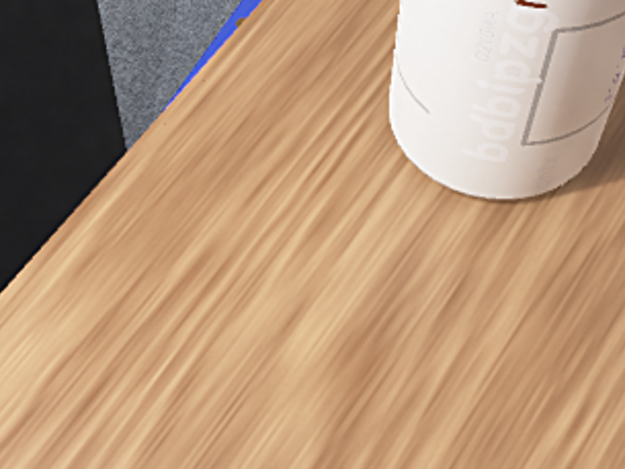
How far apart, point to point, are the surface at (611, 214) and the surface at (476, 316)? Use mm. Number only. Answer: 62
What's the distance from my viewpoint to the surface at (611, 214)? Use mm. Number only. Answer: 403
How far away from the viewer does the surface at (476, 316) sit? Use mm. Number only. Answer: 381
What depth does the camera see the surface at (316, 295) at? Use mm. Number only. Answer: 384
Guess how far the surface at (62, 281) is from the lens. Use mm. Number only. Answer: 385
